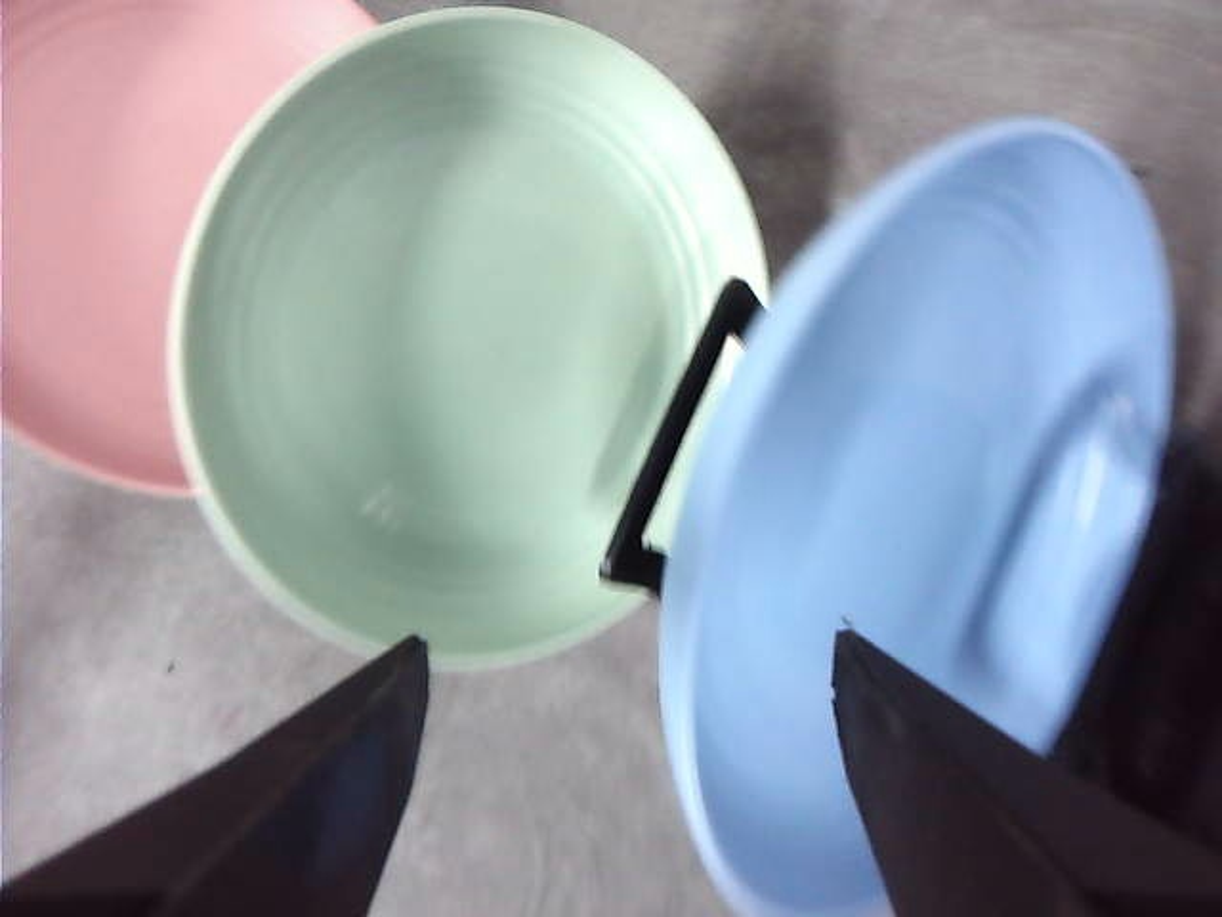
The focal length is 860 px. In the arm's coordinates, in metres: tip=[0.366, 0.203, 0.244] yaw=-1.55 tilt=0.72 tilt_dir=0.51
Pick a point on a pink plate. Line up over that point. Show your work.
Pink plate: at (128, 94)
Where the gripper would land: (775, 671)
Error right in the image ≈ -0.228 m
Error up in the image ≈ 0.205 m
Image right, in the arm's axes = (cos(yaw), sin(yaw)) = (cos(-1.55), sin(-1.55)) = (0.021, -1.000)
Image up, in the arm's axes = (-sin(yaw), cos(yaw)) = (1.000, 0.021)
Move = error right * image right + error up * image up = -0.228 * (0.021, -1.000) + 0.205 * (1.000, 0.021) = (0.200, 0.232) m
Target = tip + move = (0.366, 0.203) + (0.200, 0.232) = (0.566, 0.435) m
Distance to move = sqrt(0.200^2 + 0.232^2) = 0.306 m
Already lined up (within 0.02 m)? 0.306 >= 0.02, so no
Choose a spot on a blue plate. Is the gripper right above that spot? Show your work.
Blue plate: at (927, 472)
Where the gripper would land: (775, 671)
Error right in the image ≈ 0.036 m
Error up in the image ≈ 0.055 m
Image right, in the arm's axes = (cos(yaw), sin(yaw)) = (cos(-1.55), sin(-1.55)) = (0.021, -1.000)
Image up, in the arm's axes = (-sin(yaw), cos(yaw)) = (1.000, 0.021)
Move = error right * image right + error up * image up = 0.036 * (0.021, -1.000) + 0.055 * (1.000, 0.021) = (0.056, -0.035) m
Target = tip + move = (0.366, 0.203) + (0.056, -0.035) = (0.422, 0.168) m
Distance to move = sqrt(0.056^2 + (-0.035)^2) = 0.066 m
Lined up (within 0.02 m)? 0.066 >= 0.02, so no
